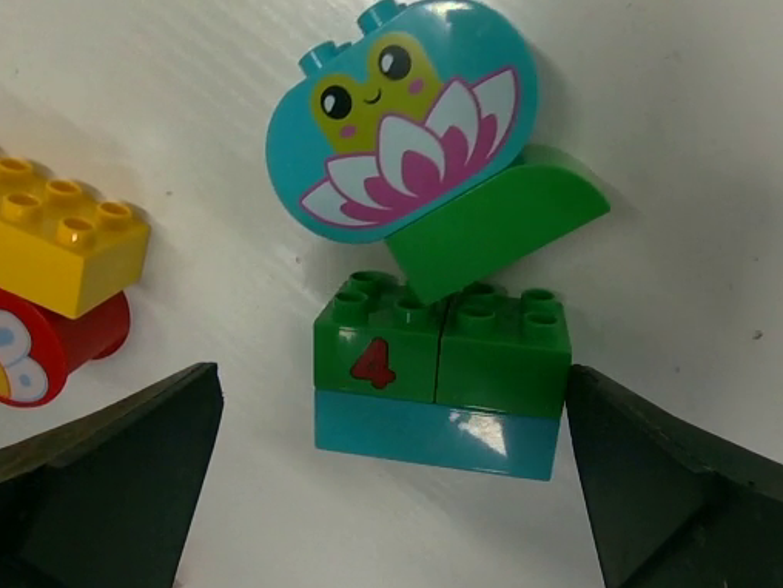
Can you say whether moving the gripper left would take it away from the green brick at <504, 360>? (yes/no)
yes
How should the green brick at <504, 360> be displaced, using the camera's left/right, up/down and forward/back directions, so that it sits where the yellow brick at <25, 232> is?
left by 122mm, up by 32mm, forward by 8mm
